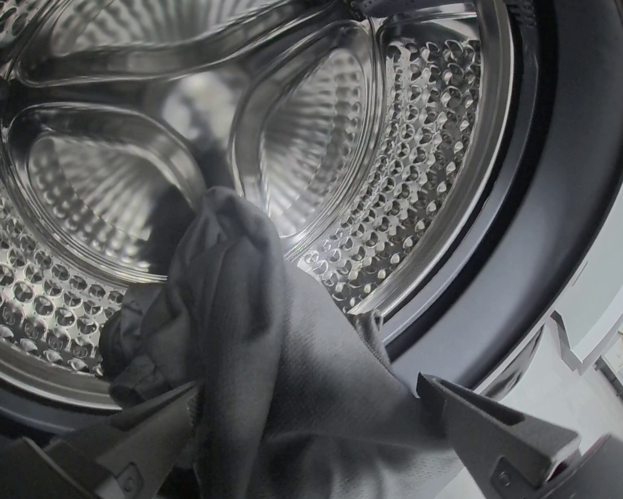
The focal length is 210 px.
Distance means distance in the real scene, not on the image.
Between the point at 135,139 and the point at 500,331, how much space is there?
34.7cm

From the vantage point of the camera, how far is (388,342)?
0.135 m

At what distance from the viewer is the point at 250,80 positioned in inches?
7.26

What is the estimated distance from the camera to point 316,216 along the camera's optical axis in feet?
1.160

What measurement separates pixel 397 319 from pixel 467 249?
0.068 m

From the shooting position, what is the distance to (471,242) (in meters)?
0.120

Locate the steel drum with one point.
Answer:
[125,169]

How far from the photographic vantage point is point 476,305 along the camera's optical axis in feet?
0.352

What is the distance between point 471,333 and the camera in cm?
10.4

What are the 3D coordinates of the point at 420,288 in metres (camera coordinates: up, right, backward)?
(-0.027, 0.077, -0.139)

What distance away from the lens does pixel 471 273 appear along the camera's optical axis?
4.55 inches

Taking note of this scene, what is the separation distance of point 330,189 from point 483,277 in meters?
0.273

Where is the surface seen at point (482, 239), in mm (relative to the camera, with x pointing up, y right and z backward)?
(9, 110, -115)

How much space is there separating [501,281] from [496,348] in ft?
0.131

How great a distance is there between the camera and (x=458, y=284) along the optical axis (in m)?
0.120
